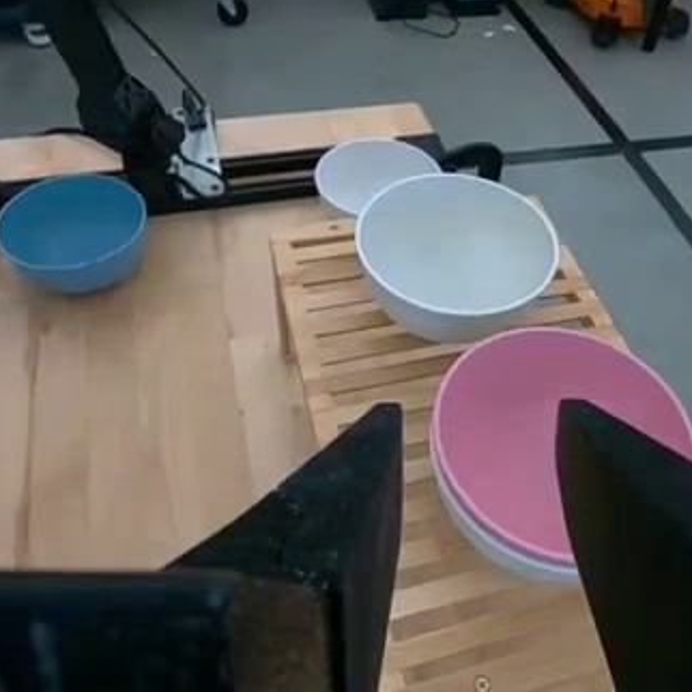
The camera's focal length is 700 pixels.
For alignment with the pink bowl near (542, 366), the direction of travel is right.
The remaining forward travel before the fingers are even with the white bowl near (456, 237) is 43 cm.
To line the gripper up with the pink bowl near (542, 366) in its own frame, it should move 7 cm right and 13 cm down.
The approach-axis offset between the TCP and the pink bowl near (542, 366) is 30 cm.
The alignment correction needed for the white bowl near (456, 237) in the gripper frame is 3 cm right and 8 cm down.
